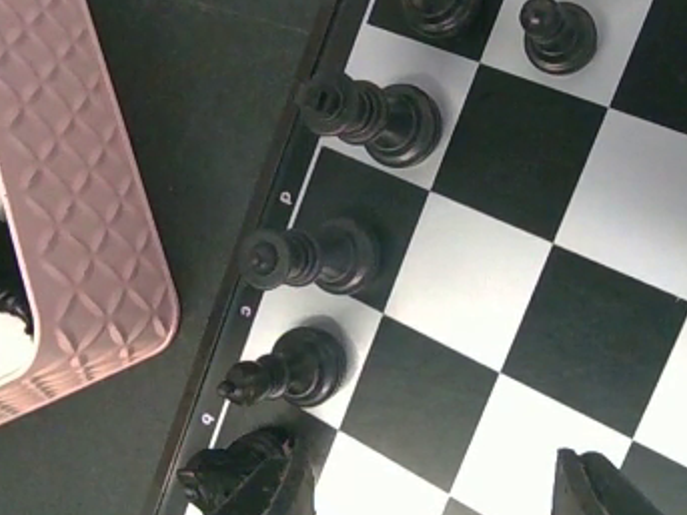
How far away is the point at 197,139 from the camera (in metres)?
0.234

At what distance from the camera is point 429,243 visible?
0.599 ft

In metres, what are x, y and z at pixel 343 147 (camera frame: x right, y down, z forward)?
(0.000, -0.027, 0.193)

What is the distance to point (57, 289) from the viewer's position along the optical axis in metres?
0.202

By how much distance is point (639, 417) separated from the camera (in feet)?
0.528

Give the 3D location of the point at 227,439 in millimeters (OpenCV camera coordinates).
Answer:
(-30, 48, 211)

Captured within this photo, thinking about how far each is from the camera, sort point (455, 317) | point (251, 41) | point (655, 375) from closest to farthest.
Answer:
point (655, 375) → point (455, 317) → point (251, 41)

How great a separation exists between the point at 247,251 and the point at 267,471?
0.078 m

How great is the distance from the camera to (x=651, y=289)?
0.522ft

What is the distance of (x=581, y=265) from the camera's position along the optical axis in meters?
0.166

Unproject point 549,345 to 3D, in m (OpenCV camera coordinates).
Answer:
(0.045, 0.019, 0.170)

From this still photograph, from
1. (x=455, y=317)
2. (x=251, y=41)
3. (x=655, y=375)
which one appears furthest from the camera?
(x=251, y=41)

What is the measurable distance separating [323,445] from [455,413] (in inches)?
1.44

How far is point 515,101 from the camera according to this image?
0.565 feet

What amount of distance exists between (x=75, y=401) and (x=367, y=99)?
0.512 ft

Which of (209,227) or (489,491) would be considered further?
(209,227)

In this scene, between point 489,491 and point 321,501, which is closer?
point 489,491

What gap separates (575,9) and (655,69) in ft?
0.070

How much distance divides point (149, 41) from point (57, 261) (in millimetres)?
78

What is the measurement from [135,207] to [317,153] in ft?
0.224

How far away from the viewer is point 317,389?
0.624 ft

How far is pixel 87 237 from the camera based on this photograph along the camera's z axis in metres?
0.216

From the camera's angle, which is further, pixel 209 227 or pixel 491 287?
pixel 209 227
